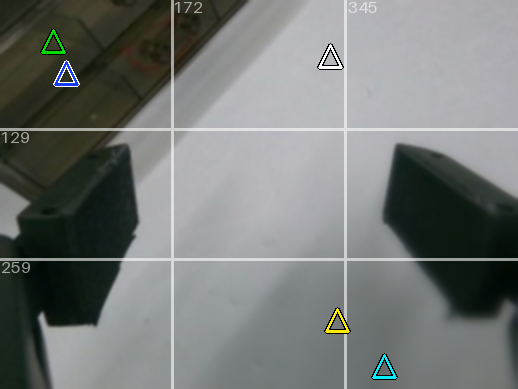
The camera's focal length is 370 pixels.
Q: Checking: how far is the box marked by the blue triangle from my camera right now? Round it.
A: 0.17 m
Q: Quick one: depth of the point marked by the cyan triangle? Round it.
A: 0.10 m
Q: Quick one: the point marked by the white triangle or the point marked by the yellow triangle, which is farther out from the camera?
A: the point marked by the white triangle
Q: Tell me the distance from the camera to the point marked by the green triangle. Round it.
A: 0.16 m
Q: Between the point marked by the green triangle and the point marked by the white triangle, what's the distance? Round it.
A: 0.13 m
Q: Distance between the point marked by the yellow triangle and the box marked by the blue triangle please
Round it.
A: 0.16 m
